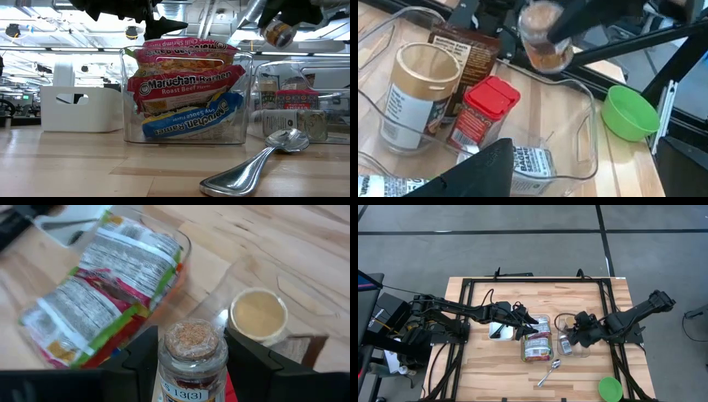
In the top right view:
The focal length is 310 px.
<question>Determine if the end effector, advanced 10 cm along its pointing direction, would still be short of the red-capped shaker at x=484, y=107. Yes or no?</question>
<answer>Yes.</answer>
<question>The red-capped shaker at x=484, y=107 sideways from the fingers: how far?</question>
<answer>Left: 9.5 cm.</answer>
